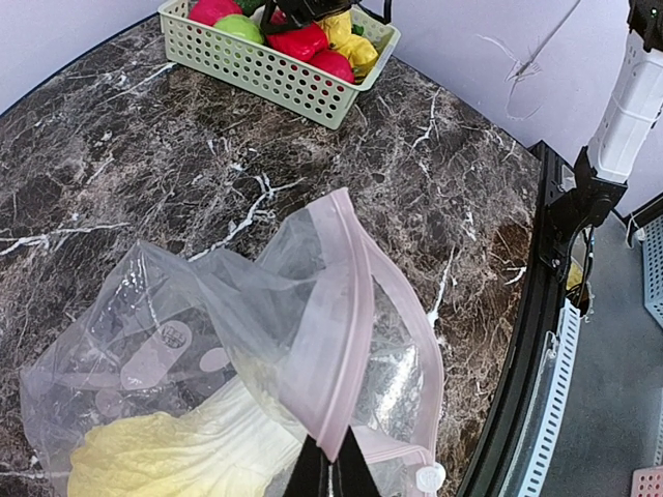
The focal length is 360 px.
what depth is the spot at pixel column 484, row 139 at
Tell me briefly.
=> Approximately 534 millimetres.
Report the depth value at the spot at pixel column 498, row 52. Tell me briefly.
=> Maybe 523 millimetres.
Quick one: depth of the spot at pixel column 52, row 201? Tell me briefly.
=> Around 297 millimetres.
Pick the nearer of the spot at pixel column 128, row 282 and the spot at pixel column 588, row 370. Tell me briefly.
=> The spot at pixel column 128, row 282 is closest.
